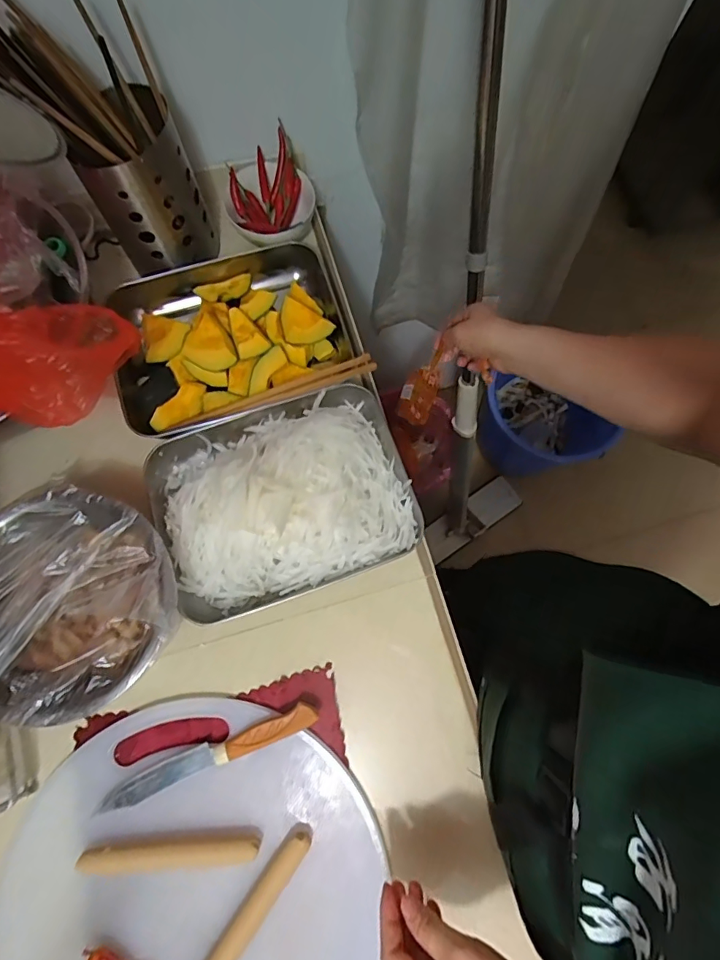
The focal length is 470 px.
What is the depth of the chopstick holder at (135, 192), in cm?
50.8
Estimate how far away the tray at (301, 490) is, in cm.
48.5
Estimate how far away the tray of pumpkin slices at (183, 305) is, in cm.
55.2
